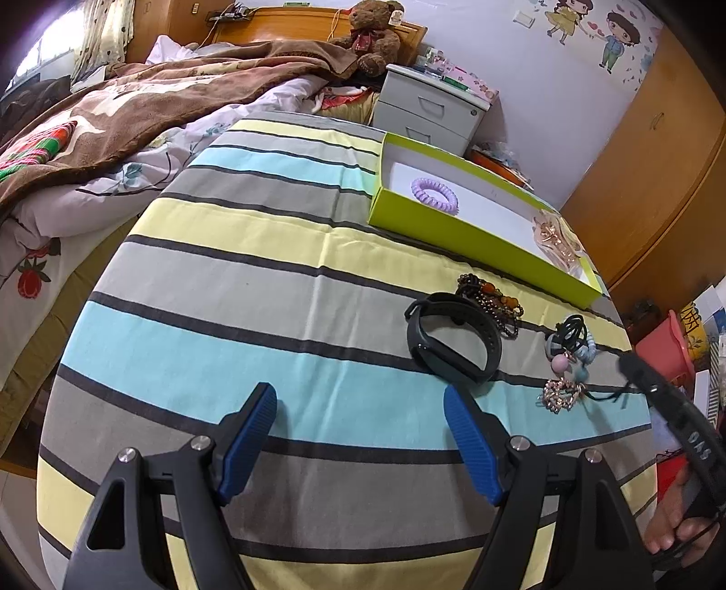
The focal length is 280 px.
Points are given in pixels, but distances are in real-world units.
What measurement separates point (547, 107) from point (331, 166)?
4.660ft

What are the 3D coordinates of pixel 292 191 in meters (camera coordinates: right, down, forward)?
(-0.056, -0.101, 0.213)

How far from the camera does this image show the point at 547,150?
1.006 metres

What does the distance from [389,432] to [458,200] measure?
25.7 centimetres

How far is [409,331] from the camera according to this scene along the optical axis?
15.9 centimetres

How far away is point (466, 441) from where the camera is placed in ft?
0.290

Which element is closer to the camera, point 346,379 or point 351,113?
point 346,379

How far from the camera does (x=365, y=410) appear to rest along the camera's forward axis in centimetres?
13.2

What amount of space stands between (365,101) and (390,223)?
3.191ft

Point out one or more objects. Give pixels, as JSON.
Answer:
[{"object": "black wristband", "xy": [453, 342]}]

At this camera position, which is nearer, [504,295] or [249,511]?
[249,511]

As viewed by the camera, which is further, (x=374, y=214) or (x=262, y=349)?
(x=374, y=214)

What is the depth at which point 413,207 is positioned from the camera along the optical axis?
0.191 meters

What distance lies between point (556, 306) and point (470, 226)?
13.5 centimetres

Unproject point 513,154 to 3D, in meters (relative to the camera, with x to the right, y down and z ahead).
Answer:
(0.776, -0.791, 1.082)

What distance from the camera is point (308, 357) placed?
0.139 meters

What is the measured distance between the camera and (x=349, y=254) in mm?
187

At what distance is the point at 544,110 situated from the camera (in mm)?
867
